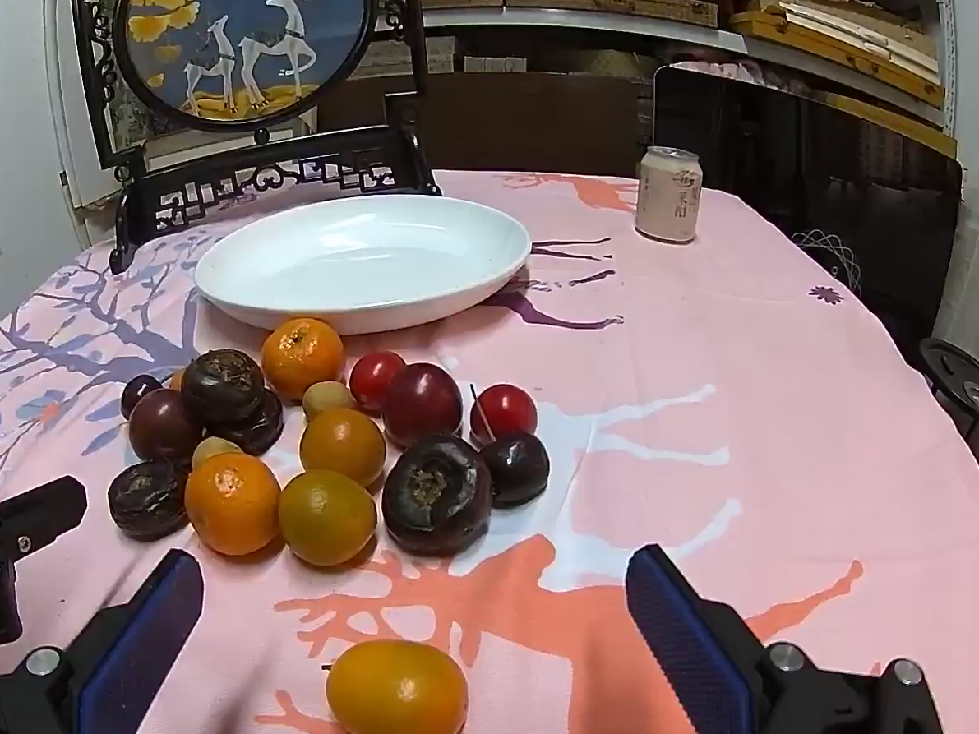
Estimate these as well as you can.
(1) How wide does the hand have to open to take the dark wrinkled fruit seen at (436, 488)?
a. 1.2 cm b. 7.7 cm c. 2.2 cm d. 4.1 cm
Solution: d.
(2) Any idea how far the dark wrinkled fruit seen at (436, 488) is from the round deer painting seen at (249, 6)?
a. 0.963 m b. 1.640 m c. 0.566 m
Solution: c.
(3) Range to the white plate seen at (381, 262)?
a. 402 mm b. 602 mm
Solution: a.
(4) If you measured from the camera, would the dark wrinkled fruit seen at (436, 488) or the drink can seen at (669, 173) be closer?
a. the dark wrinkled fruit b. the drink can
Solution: a.
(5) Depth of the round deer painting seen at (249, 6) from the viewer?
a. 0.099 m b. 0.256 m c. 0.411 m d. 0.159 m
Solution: c.
